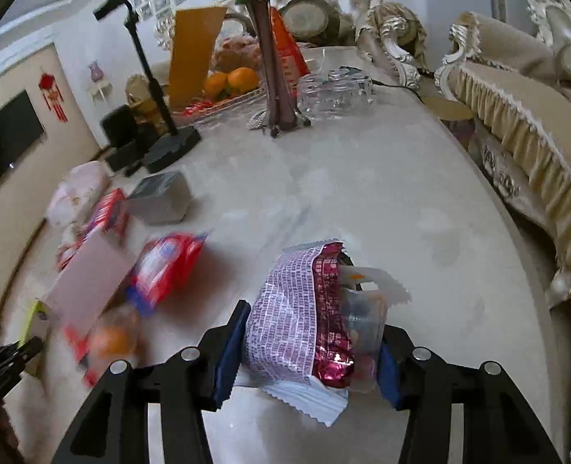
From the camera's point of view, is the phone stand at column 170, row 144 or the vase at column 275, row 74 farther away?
The phone stand.

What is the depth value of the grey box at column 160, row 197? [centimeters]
~23 cm.

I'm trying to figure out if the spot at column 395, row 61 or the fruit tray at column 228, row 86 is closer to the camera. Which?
The fruit tray at column 228, row 86.

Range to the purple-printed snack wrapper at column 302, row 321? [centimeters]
~9 cm.

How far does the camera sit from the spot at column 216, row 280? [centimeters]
~18 cm.

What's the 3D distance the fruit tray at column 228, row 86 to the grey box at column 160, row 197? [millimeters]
~356 mm.

